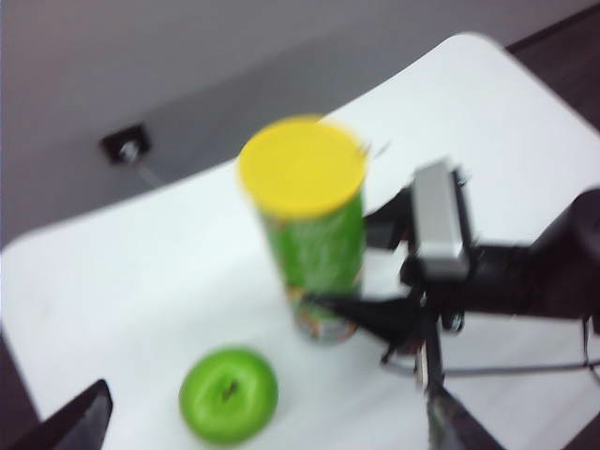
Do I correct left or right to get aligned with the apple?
left
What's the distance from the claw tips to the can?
14.8 centimetres
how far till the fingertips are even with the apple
16.2 centimetres
